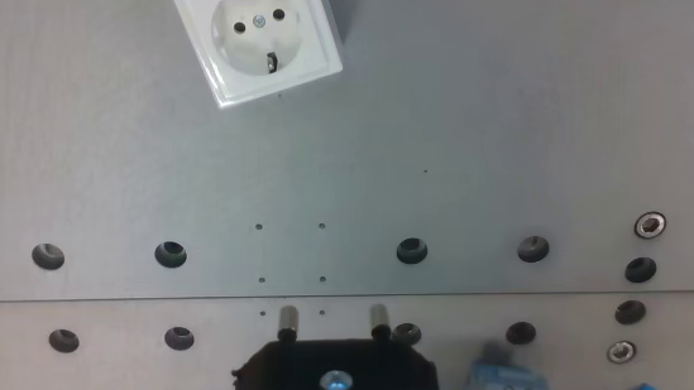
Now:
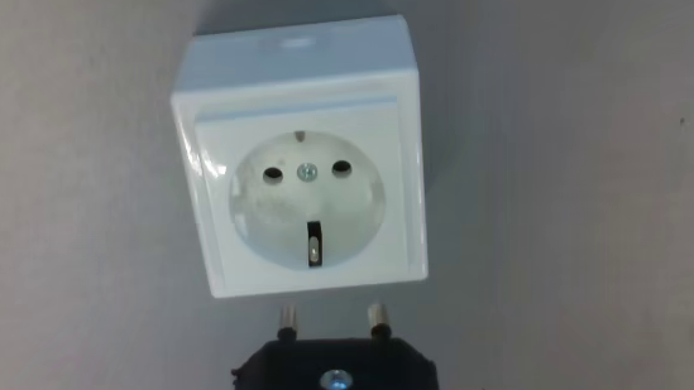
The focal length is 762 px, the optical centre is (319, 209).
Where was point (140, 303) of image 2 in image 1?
[187, 151]
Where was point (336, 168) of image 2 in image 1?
[276, 15]
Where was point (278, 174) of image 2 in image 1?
[243, 28]
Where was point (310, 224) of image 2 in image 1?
[268, 54]
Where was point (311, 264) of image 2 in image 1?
[270, 71]
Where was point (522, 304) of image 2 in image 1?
[432, 103]
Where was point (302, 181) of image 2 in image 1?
[257, 27]
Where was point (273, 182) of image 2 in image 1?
[241, 33]
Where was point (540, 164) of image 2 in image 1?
[414, 0]
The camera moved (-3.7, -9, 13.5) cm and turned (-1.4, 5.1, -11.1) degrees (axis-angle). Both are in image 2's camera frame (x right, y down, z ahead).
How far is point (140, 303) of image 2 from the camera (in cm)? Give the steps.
Match in image 1: (187, 151)
Lens distortion: small
Corrected for the turn = (187, 151) rotated by (1.4, -5.1, 11.1) degrees = (132, 100)
Shift in y = 100 - 303 = -203 px
Pixels from centre = 100 - 209 = -109 px
Depth = (focal length × move down - pixels from centre × move ahead) / shift = (762 × (-9) - (-109) × 13.5) / (-203) = (-6858 - (-1471.5)) / (-203) = -5386.5 / (-203) = 26.5 cm
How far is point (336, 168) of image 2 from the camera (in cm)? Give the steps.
Match in image 1: (276, 15)
Lens distortion: small
Corrected for the turn = (276, 15) rotated by (1.4, -5.1, 11.1) degrees = (248, -18)
Shift in y = -18 - 168 = -186 px
Pixels from centre = -18 - 209 = -227 px
Depth = (focal length × move down - pixels from centre × move ahead) / shift = (762 × (-9) - (-227) × 13.5) / (-186) = (-6858 - (-3064.5)) / (-186) = -3793.5 / (-186) = 20.4 cm
